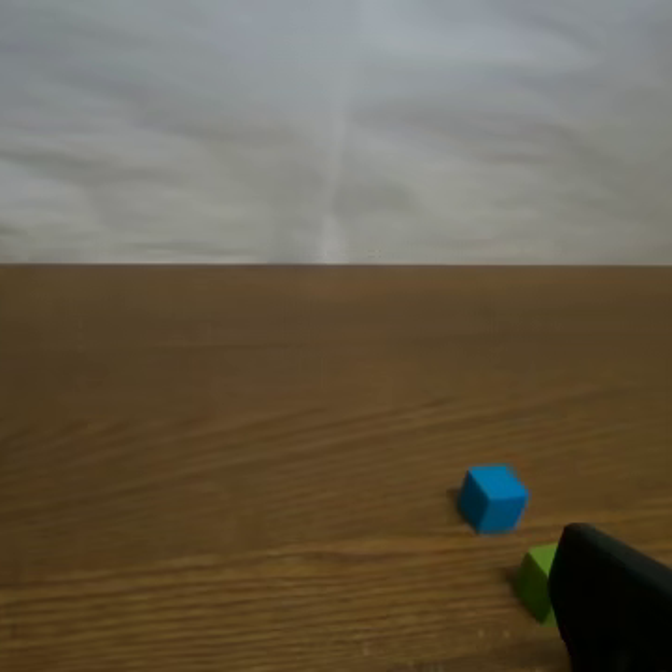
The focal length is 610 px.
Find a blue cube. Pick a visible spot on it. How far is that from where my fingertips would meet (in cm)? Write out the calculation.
Where the fingertips would meet: pixel (255, 561), depth: about 9.6 cm
Blue cube: pixel (493, 497), depth: about 34.2 cm
Forward = object depth - fingertip depth = 34.2 - 9.6 = 24.6 cm
Right of the fingertips: about 13.6 cm
Down from the fingertips: about 5.5 cm
Total distance = sqrt(forward^2 + right^2 + down^2) = sqrt(24.6^2 + 13.6^2 + 5.5^2) = 28.6 cm
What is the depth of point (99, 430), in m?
0.397
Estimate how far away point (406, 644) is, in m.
0.284
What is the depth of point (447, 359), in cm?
52.7
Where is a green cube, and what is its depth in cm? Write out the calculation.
Pixel: (525, 590)
Opposite edges: (535, 547), (535, 618)
Size in pixels = 618 - 547 = 71 px
Real size: about 3.5 cm
Distance from the camera = focal length * real size / size in pixels = 610 * 3.5 / 71 = 30.1 cm
